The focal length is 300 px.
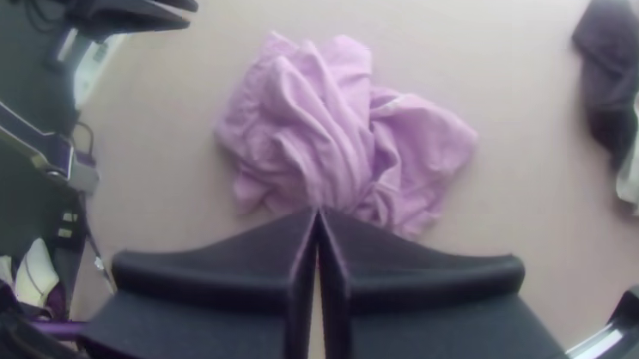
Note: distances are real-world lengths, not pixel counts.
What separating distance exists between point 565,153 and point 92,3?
0.397 metres

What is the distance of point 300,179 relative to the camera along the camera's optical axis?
0.785ft

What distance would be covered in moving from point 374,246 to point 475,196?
0.670 feet

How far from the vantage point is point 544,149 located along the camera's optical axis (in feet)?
0.672

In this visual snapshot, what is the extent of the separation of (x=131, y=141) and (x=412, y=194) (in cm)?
46.2

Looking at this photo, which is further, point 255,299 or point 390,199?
point 390,199

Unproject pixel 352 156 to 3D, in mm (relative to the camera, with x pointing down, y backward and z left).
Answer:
(-16, -214, -24)

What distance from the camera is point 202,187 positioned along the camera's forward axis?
34.8 cm

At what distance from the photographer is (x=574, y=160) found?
190mm

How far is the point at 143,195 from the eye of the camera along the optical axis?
0.398 meters

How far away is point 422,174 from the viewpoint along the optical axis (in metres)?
0.237

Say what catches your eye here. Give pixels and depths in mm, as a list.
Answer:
- bunched t-shirt (311, 128): 221 mm

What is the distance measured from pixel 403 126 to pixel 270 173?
0.122 m

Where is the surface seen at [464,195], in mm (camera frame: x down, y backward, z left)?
(17, -231, -123)

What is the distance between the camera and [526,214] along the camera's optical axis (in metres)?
0.204

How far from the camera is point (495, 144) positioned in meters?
0.226

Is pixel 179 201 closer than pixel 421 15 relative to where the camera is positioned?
No

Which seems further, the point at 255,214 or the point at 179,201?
the point at 179,201
